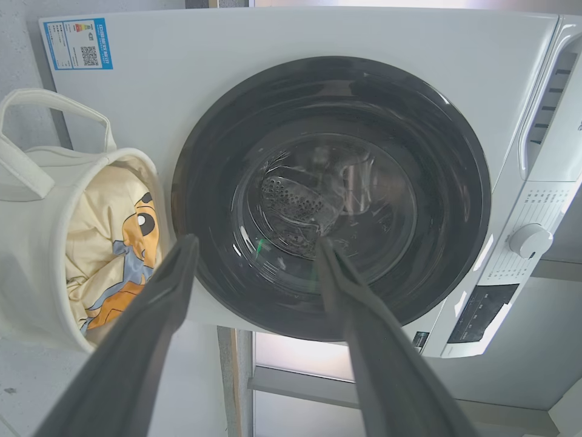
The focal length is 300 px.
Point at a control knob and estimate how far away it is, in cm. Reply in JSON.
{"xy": [530, 240], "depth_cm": 45.6}
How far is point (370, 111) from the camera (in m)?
0.399
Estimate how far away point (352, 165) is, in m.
0.482
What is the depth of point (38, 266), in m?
0.317
